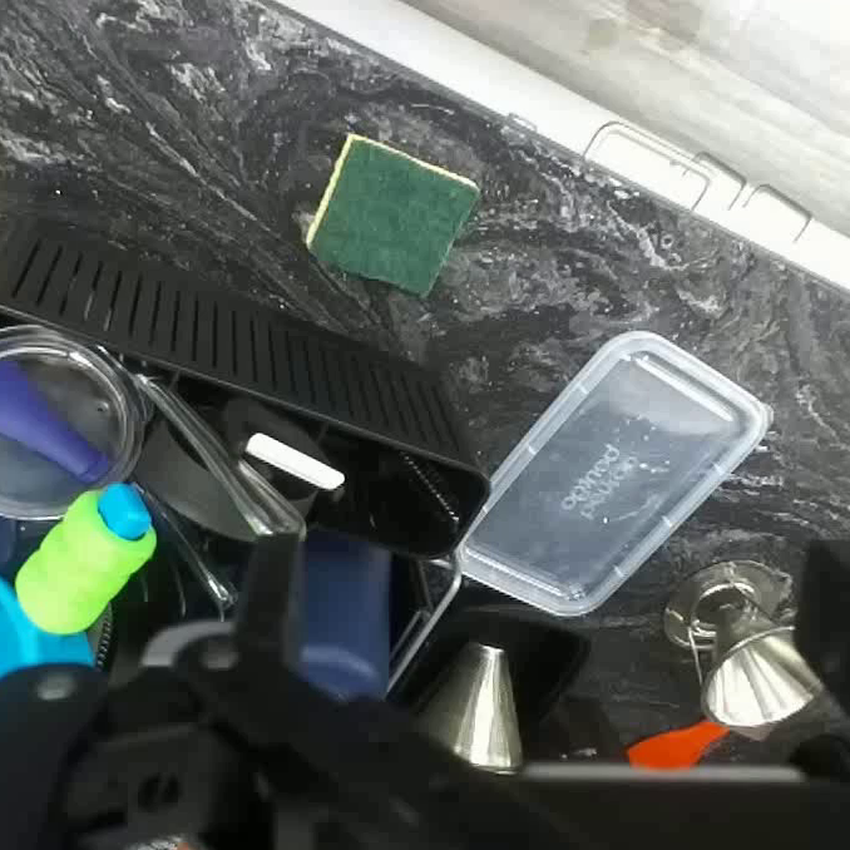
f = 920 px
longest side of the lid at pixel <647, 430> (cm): 22.1
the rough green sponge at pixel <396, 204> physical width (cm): 7.9
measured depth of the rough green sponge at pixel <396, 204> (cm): 52.2
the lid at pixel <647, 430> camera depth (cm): 64.8
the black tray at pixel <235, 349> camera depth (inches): 17.4
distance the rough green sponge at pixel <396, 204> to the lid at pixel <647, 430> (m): 0.251
